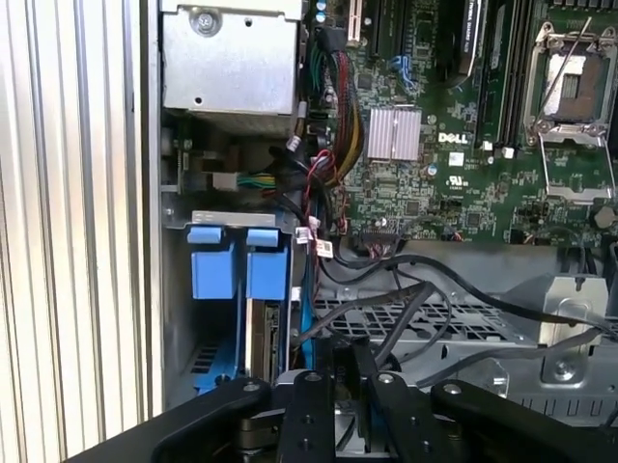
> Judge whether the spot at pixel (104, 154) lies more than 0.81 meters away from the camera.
no
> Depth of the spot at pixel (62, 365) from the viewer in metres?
0.365
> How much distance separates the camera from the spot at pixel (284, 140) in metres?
0.321
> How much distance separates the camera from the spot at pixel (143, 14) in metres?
0.171
